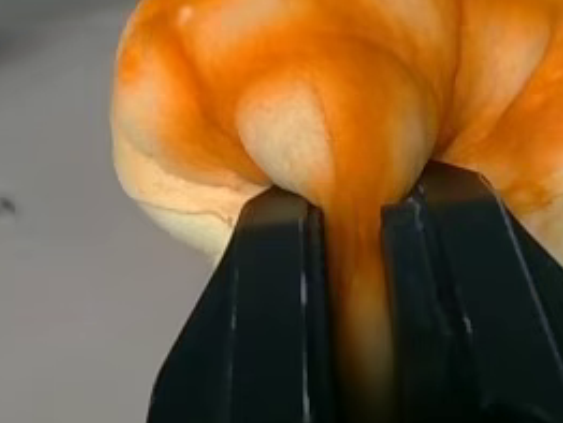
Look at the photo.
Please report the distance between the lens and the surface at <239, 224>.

8.0 centimeters

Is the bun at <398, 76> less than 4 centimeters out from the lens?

no

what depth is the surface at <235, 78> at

9.1 centimeters

